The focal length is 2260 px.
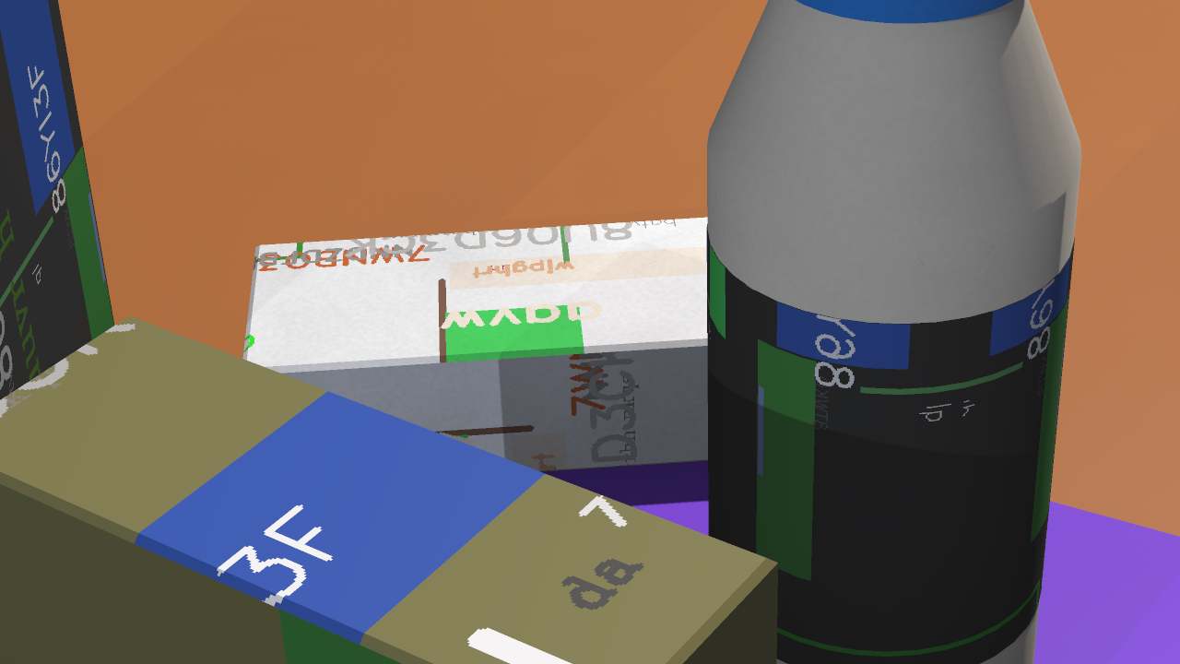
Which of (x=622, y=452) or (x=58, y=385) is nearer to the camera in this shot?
(x=58, y=385)

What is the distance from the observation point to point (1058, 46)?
47.6 centimetres

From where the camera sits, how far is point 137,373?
24.4 cm

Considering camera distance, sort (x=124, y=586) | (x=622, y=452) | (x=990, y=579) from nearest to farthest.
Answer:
1. (x=124, y=586)
2. (x=990, y=579)
3. (x=622, y=452)

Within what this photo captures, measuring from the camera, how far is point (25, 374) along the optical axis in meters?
0.322

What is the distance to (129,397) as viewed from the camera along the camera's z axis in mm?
240

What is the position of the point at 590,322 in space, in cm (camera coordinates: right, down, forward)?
(0.0, -0.1, 34.7)

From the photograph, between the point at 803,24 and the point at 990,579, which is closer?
the point at 803,24

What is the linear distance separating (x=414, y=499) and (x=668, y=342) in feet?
0.404

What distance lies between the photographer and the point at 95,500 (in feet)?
0.739

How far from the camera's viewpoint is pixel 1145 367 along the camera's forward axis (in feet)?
1.225

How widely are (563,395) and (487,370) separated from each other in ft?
0.041

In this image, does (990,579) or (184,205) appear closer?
(990,579)

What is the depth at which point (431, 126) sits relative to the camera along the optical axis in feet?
1.491

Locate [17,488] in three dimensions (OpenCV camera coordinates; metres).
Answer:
(-0.058, 0.016, 0.228)

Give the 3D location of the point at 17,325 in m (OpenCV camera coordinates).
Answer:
(-0.081, -0.001, 0.318)

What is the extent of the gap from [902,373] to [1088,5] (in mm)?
253

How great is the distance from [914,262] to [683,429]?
0.333ft

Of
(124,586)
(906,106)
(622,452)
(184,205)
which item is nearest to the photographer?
(124,586)

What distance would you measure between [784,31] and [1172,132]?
0.207 m

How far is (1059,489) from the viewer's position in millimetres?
346

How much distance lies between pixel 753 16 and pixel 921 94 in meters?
0.248

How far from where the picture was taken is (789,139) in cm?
25.6
